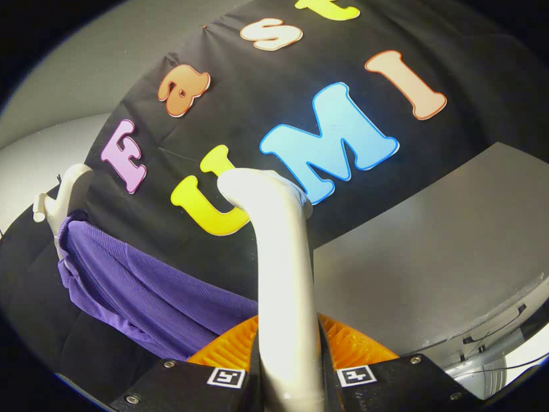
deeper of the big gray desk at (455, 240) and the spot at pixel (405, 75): spot at pixel (405, 75)
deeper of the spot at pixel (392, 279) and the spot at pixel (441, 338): spot at pixel (392, 279)
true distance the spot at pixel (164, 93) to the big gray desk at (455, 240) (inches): 39.6
